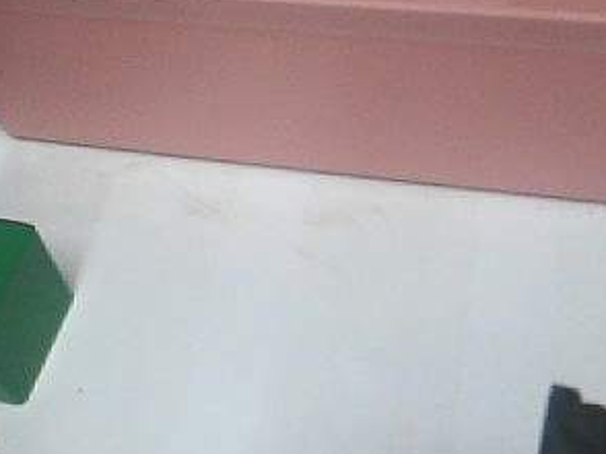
Depth reading at the surface at (374, 46)? (in mm) Reply in plain English.
Answer:
Close to 325 millimeters.
Does the surface at (163, 438) fall at a range of less than 260 millimeters from the camera? Answer yes or no.
Answer:
No
I want to know how far the surface at (95, 308) is from the camera. (in mm) Reply in plain English.
Answer:
Estimated at 375 millimeters.
Checking: how far is the surface at (398, 85) from my camera right now? (in mm) Reply in plain English.
Answer:
It's 340 millimeters away.
Distance from camera to the surface at (524, 281): does it exceed 600 millimeters? Answer yes or no.
Answer:
No
I'd like to know the distance between the surface at (275, 320) and the surface at (163, 438). (in mm) Reply in plain English.
Answer:
Roughly 58 millimeters.
what depth is the surface at (275, 320) at
(in mm) Reply in plain English.
Answer:
Close to 365 millimeters.
Check whether the distance from the camera to the surface at (481, 391) exceeds 800 millimeters. Answer yes or no.
Answer:
No
